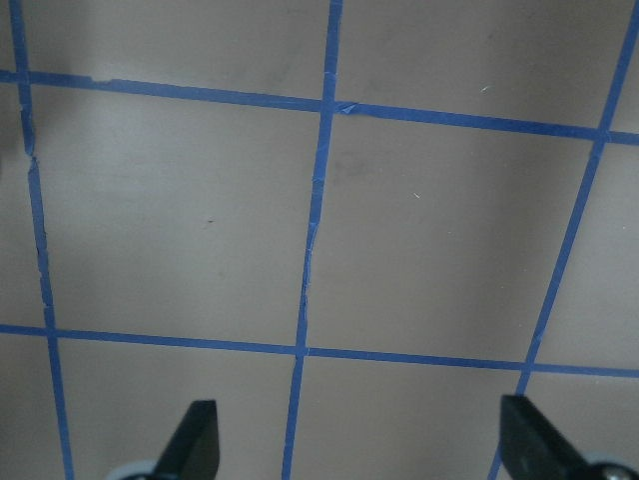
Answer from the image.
How far does the camera sit from pixel (209, 78), in cm?
Answer:
Roughly 37.0 cm.
How much more distant than pixel (444, 101) is pixel (270, 297), in cm?
Answer:
Roughly 6.1 cm.
Could you check if pixel (441, 29) is closer to the camera than 20 cm?
Answer:
No.
